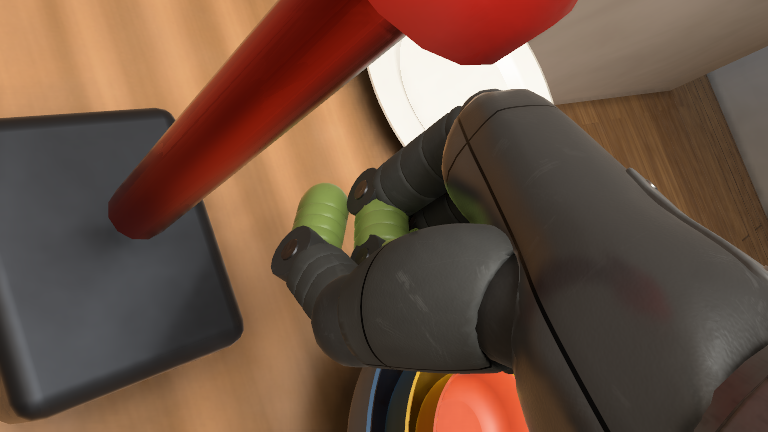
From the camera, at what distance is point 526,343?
8.6 centimetres

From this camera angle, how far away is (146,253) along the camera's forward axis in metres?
0.20

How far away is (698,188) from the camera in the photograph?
107.88 inches

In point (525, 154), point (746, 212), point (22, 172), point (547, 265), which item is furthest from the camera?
point (746, 212)

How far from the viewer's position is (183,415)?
0.839 ft

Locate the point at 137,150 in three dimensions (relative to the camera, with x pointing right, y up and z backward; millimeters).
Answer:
(-92, 24, -210)

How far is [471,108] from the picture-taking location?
0.443 ft

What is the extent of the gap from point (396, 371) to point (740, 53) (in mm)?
2778

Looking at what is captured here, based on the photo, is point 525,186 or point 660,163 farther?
point 660,163

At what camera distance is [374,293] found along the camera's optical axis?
0.11 meters

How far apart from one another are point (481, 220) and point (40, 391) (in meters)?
0.14

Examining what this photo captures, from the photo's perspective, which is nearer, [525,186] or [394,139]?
[525,186]

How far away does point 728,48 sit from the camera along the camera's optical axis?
2.23 meters

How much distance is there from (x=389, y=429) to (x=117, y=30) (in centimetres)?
24.7

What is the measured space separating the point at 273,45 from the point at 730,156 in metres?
3.69

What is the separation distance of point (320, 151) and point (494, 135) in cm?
24.1

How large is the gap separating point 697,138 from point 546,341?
3.31 meters

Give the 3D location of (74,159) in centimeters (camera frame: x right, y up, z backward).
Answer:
(-10.7, 2.0, -19.5)

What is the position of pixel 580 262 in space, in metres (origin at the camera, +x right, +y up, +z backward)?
(0.030, -0.007, -0.085)

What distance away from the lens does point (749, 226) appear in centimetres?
304.5

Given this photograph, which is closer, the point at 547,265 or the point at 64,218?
the point at 547,265

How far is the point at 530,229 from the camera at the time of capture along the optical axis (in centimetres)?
9.7

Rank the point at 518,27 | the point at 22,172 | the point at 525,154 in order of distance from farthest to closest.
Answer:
the point at 22,172
the point at 525,154
the point at 518,27
